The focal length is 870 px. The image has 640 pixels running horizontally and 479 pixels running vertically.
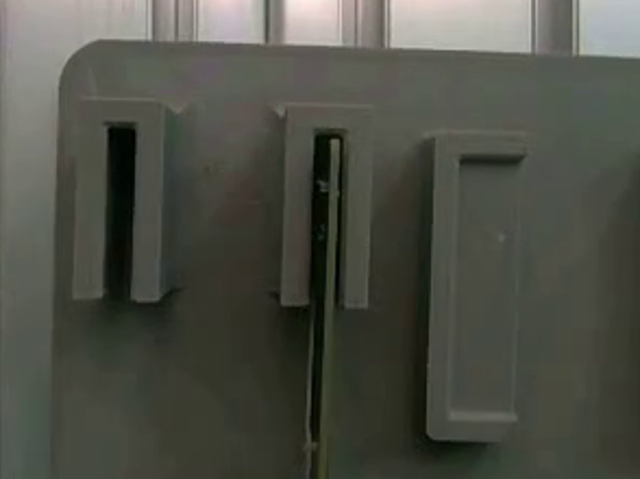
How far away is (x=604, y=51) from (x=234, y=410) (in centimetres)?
10.6

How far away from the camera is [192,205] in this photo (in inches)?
6.64

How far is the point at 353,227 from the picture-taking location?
0.151 metres

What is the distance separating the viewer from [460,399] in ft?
0.546

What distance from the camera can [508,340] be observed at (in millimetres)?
169

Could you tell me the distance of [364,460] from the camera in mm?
174

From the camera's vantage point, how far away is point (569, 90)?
17.4 centimetres

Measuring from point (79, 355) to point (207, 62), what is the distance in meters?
0.064

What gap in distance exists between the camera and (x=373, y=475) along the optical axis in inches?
6.88

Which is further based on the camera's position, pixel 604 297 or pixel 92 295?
pixel 604 297

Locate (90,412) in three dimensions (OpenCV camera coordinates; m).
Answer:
(-0.046, 0.034, 0.170)

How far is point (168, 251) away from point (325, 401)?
4.0 cm

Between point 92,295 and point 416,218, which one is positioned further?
point 416,218

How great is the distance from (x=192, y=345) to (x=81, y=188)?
0.134 feet

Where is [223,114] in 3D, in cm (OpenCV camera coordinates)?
(-1.9, -2.5, 16.8)

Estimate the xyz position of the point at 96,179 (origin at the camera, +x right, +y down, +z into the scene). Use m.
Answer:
(-0.039, -0.010, 0.148)

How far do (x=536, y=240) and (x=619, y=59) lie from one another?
0.130ft

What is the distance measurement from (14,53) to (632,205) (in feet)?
0.424

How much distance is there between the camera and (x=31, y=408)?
0.578 ft

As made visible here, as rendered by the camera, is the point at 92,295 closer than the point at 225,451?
Yes

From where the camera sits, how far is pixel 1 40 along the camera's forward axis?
175 mm
